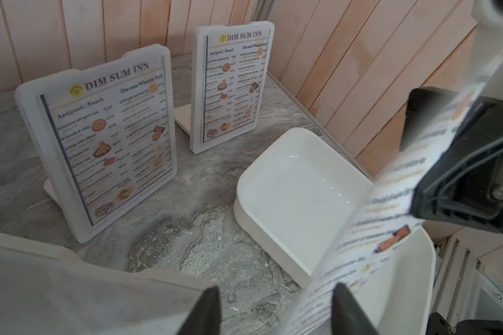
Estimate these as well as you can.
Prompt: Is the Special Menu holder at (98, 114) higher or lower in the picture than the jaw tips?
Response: The Special Menu holder at (98, 114) is higher in the picture.

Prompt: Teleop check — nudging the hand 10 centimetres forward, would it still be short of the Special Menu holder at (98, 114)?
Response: Yes

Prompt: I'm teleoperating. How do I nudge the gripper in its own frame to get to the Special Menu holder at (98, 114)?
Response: You'd move 19.7 centimetres to the left, 3.9 centimetres down and 23.3 centimetres forward.

